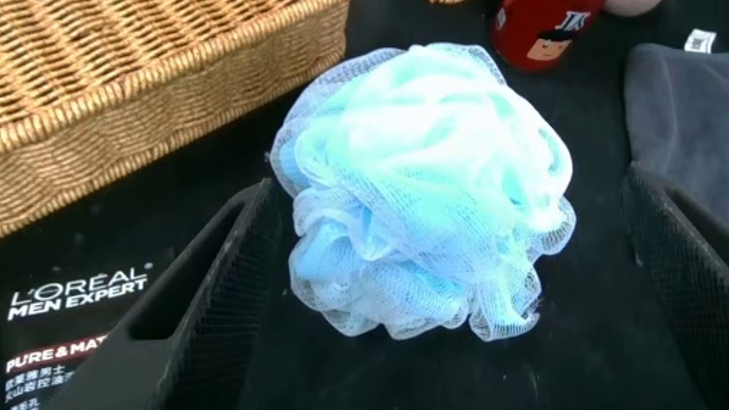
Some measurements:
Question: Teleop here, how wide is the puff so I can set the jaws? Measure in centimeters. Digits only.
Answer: 12.4

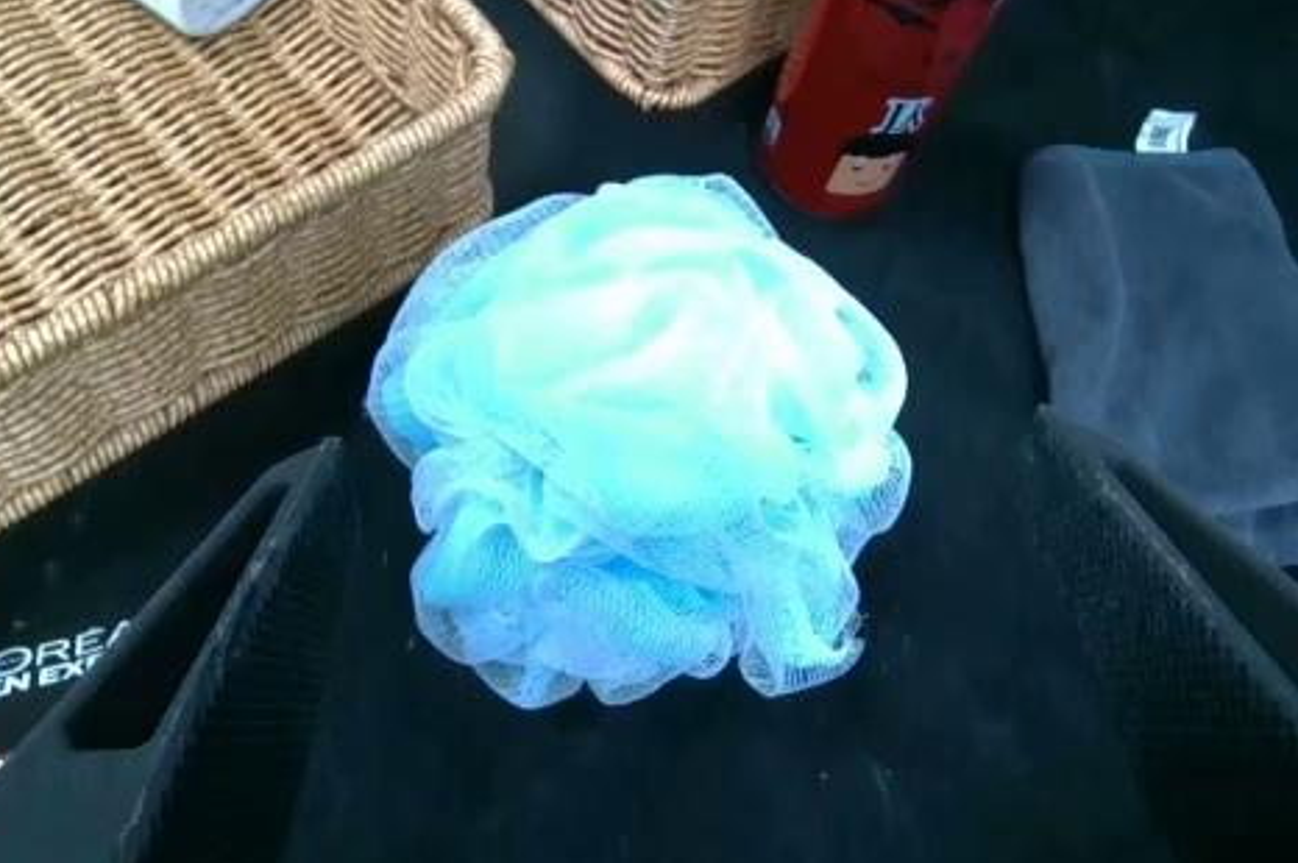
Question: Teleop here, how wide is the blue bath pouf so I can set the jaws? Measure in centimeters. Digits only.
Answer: 12.8

